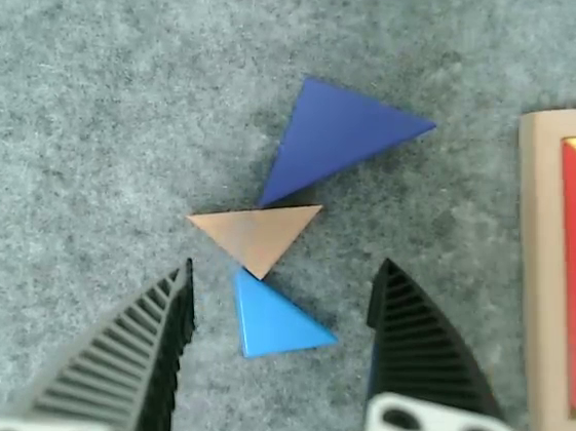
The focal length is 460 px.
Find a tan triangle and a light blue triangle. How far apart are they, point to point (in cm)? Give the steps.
Tan triangle: pixel (257, 235), depth ≈ 16.2 cm
Light blue triangle: pixel (273, 320), depth ≈ 15.9 cm
Gap across the image ≈ 3.0 cm
Depth gap = 16.2 − 15.9 = 0.3 cm
Total distance = √(gap across the image² + depth gap²) = √(3.0² + 0.3²) = 3.0 cm
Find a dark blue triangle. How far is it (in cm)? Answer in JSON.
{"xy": [335, 135], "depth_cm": 15.8}
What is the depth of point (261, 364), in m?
0.169
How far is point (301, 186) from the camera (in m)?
0.161
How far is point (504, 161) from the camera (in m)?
0.166
